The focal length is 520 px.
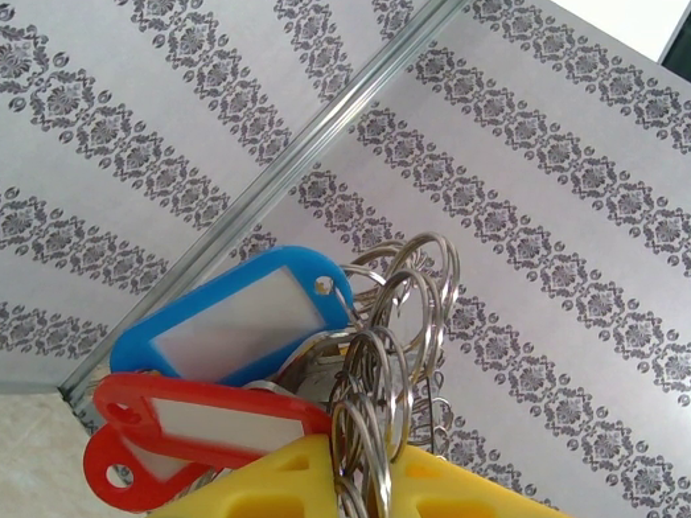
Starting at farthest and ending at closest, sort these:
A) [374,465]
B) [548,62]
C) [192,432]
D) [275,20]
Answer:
[548,62] → [275,20] → [192,432] → [374,465]

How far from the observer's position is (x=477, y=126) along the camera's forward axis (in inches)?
30.64

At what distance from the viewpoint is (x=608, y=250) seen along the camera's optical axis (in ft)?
2.26

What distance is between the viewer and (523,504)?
0.07 m

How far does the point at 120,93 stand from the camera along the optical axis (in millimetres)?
547

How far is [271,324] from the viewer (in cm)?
10.8

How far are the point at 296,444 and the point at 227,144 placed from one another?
67.4cm

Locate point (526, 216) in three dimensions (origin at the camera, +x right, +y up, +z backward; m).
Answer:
(0.255, 0.060, -0.729)

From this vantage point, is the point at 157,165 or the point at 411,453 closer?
the point at 411,453

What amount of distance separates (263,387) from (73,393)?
82.0cm

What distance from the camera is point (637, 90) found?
0.73 metres

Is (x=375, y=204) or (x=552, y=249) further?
(x=375, y=204)

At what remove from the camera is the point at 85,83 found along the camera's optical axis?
1.679 ft

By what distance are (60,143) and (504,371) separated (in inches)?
23.18

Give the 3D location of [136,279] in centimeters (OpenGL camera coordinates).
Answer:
(-30.6, -3.0, -76.7)

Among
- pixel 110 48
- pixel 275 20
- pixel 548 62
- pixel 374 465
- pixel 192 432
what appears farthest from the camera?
pixel 548 62

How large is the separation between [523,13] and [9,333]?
0.85 meters

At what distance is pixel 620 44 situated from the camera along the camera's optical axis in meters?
0.76

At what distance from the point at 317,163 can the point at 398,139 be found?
0.13 meters

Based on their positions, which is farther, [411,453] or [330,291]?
[330,291]

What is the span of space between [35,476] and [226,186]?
17.26 inches

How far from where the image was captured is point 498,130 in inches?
30.25

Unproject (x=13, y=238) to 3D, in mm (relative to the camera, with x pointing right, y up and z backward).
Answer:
(-359, 22, -567)
